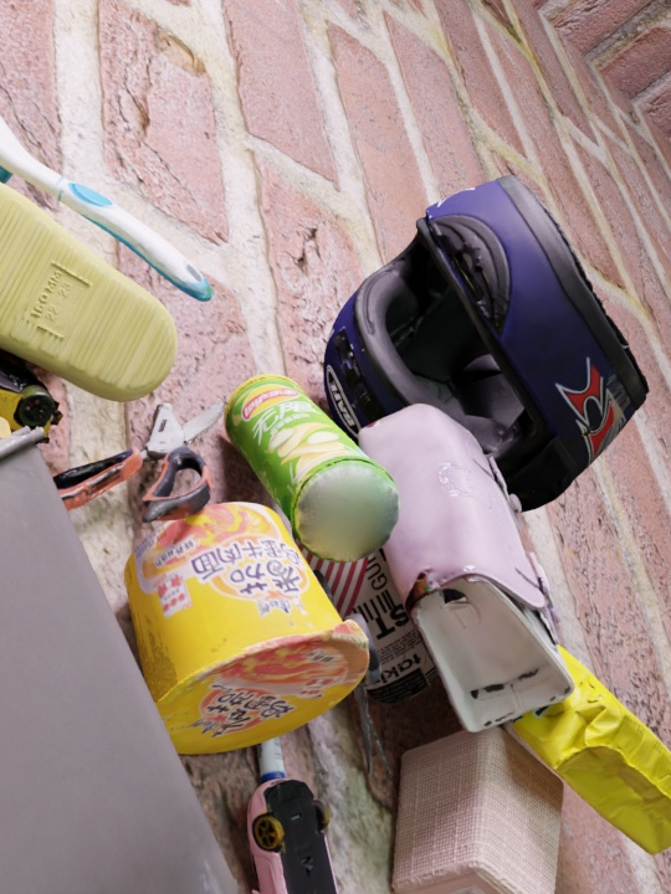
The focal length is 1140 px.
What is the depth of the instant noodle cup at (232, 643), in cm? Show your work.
Edges: (192, 515), (287, 732)
Real size across the line of sight ≈ 14.6 cm
Apparent size = √((287 - 192)² + (732 - 515)²) = 237 px
Depth = focal length × real size / apparent size = 1140 × 14.6 / 237 = 70.2 cm
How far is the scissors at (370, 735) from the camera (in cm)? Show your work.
Edges: (339, 562), (375, 803)
Real size across the line of sight ≈ 16.3 cm
Apparent size = √((375 - 339)² + (803 - 562)²) = 244 px
Depth = focal length × real size / apparent size = 1140 × 16.3 / 244 = 76.2 cm
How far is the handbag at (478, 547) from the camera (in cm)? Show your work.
Edges: (404, 409), (517, 718)
Real size across the line of sight ≈ 23.5 cm
Apparent size = √((517 - 404)² + (718 - 409)²) = 329 px
Depth = focal length × real size / apparent size = 1140 × 23.5 / 329 = 81.4 cm
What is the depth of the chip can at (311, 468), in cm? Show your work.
Edges: (229, 397), (382, 546)
Real size across the line of sight ≈ 15.2 cm
Apparent size = √((382 - 229)² + (546 - 397)²) = 214 px
Depth = focal length × real size / apparent size = 1140 × 15.2 / 214 = 81.0 cm
